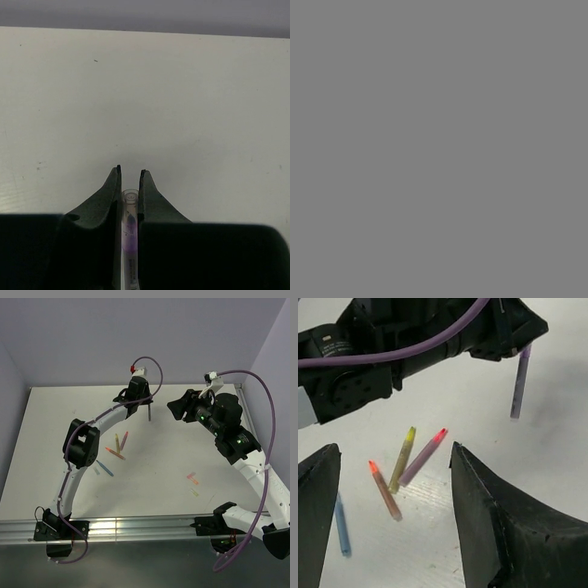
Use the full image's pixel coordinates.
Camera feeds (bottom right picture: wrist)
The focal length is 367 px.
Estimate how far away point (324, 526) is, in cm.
12.6
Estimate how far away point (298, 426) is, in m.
0.314
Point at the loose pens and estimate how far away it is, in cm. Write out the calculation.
Pixel: (401, 457)
Edges: (391, 493), (413, 427)
Span in the image = √((413 - 391)² + (493 - 427)²) = 70 px
Physical span ≈ 10.7 cm
Distance from the camera = focal length × physical span / span in the image = 367 × 10.7 / 70 = 56.1 cm
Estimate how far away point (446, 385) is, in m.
0.590
